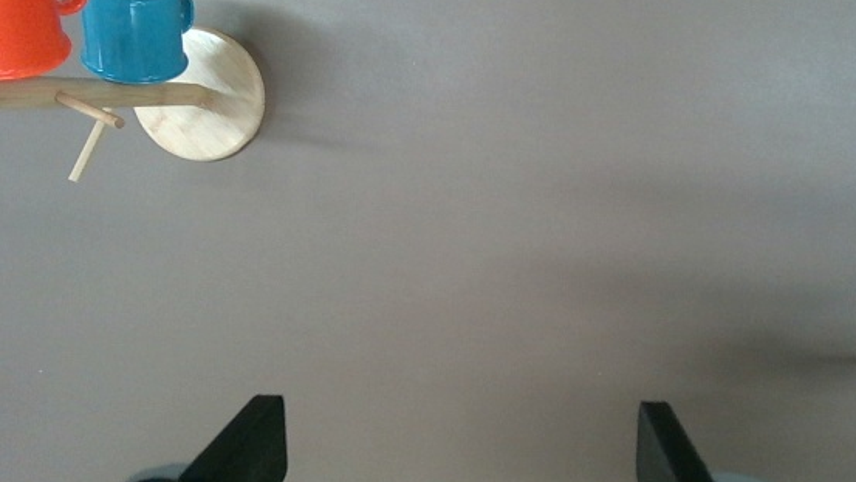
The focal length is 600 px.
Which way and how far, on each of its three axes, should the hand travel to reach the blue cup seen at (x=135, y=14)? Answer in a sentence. For the jaws to reach the blue cup seen at (x=135, y=14), they need to travel 25.8 cm to the left, 17.9 cm up and 28.8 cm forward.
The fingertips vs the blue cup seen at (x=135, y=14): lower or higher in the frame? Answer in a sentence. In the frame, the fingertips appear lower than the blue cup seen at (x=135, y=14).
